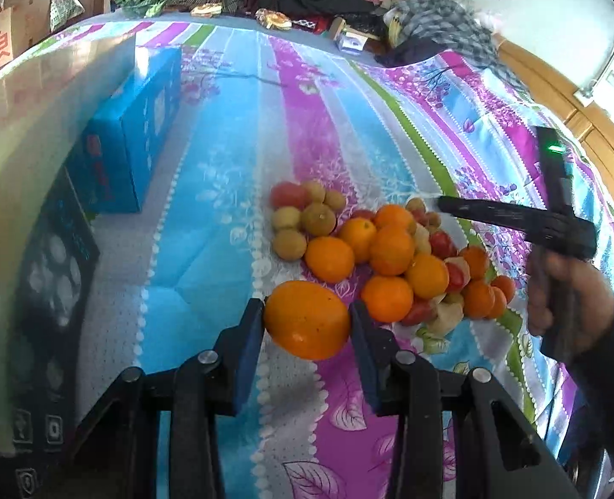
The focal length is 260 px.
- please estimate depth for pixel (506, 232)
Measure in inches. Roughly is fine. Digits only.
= 15
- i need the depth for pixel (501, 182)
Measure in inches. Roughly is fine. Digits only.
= 20
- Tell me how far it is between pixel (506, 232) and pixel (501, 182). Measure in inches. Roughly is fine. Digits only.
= 9
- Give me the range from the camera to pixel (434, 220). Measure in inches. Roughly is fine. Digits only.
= 11
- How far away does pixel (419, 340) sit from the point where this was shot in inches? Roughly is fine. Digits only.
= 8
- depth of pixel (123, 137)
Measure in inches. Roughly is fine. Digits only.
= 5
